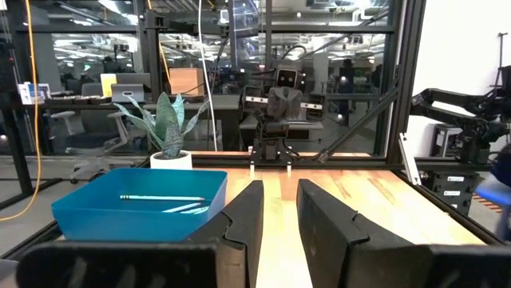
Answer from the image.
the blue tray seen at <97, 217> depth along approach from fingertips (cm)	24
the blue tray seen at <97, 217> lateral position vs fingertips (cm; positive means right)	-26
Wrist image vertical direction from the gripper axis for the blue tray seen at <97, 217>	down
